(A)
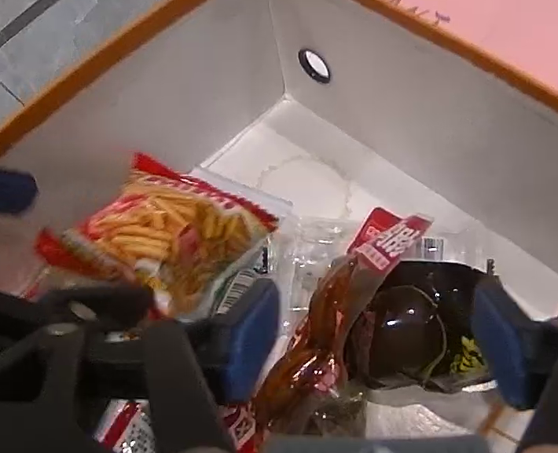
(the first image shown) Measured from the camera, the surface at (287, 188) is 323 millimeters away.
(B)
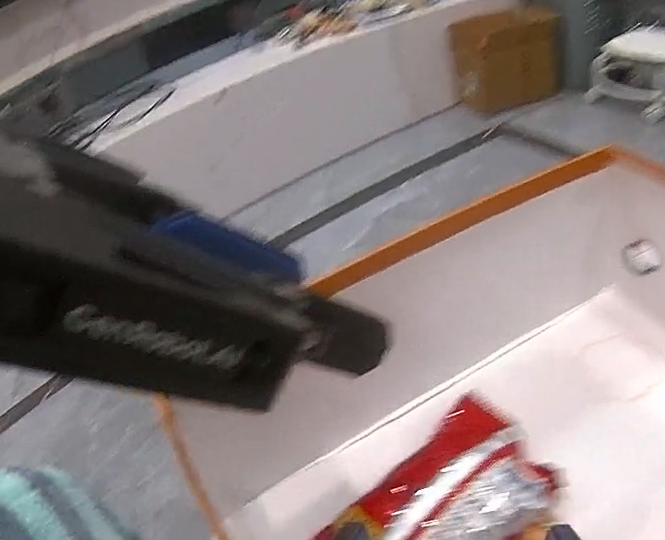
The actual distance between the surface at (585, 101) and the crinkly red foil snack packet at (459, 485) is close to 1562 millimeters.
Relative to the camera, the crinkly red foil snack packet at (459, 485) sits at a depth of 296 millimeters.
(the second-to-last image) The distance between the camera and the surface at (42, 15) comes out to 1111 millimeters.
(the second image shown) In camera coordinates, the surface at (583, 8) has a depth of 1538 millimeters.
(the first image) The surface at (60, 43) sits 1054 millimeters from the camera.
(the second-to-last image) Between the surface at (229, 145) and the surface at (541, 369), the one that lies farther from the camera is the surface at (229, 145).
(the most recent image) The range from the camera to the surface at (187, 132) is 1418 millimeters.
